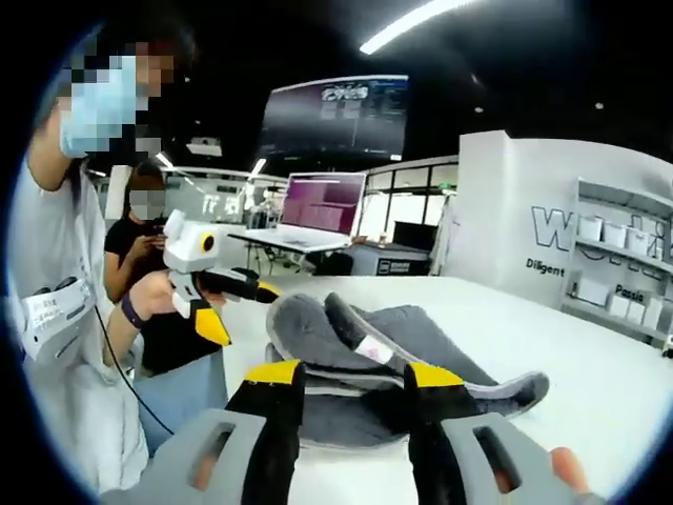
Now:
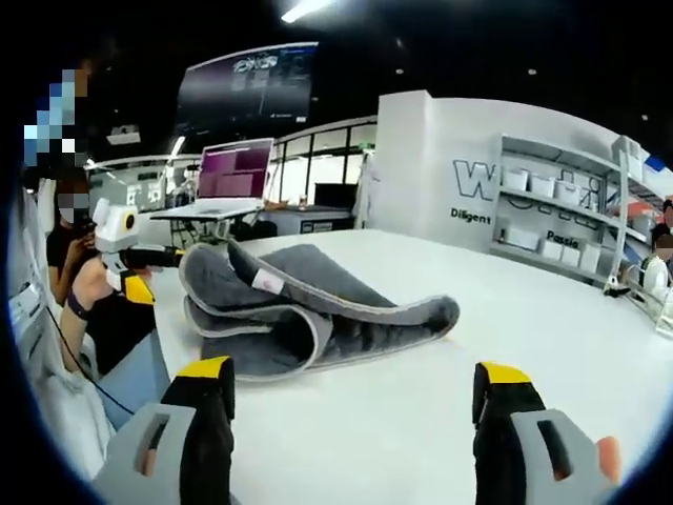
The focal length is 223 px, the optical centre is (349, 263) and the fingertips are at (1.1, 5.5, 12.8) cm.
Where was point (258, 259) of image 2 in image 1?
[365, 323]
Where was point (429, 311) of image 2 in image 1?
[521, 387]
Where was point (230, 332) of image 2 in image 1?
[316, 391]
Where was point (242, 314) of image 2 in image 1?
[335, 376]
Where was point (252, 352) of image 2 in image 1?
[343, 419]
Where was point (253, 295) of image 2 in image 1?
[353, 359]
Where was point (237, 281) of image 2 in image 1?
[336, 342]
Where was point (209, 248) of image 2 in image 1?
[305, 298]
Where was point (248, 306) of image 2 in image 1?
[345, 370]
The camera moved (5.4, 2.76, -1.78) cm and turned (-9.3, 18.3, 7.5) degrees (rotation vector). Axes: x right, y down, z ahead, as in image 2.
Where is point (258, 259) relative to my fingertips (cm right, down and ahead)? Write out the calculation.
In image 1: (365, 323)
Lens distortion: too large to triangulate
Estimated depth ≈ 22.2 cm
Right of the camera ≈ -9.6 cm
Down from the camera ≈ -0.4 cm
Offset = (right, down, depth) − fingertips = (-9.6, -0.4, 22.2) − (1.1, 5.5, 12.8) = (-10.7, -5.9, 9.4) cm
Would closing now pinch that exact spot? no
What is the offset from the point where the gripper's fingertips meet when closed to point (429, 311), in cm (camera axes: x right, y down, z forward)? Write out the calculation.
In image 1: (521, 387)
Lens distortion: too large to triangulate
Estimated depth ≈ 28.0 cm
Right of the camera ≈ 10.7 cm
Down from the camera ≈ 6.5 cm
Offset = (right, down, depth) − fingertips = (10.7, 6.5, 28.0) − (1.1, 5.5, 12.8) = (9.6, 1.0, 15.2) cm
Would closing now pinch that exact spot? no
